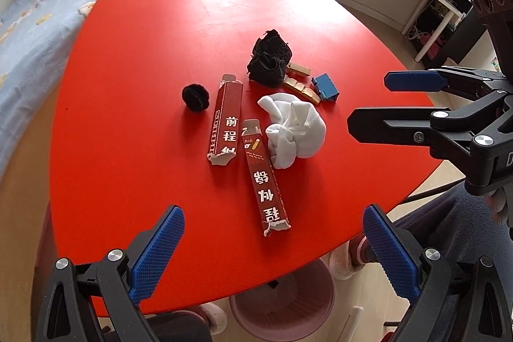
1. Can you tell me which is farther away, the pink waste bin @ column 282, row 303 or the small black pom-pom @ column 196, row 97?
The pink waste bin is the more distant one.
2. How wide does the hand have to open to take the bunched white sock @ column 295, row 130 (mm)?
About 43 mm.
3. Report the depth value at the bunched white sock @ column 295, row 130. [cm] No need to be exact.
It's roughly 16 cm from the lens.
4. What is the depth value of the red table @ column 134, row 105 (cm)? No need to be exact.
It's roughly 18 cm from the lens.
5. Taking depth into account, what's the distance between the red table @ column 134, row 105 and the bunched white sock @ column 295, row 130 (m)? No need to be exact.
I'd say 0.16 m.
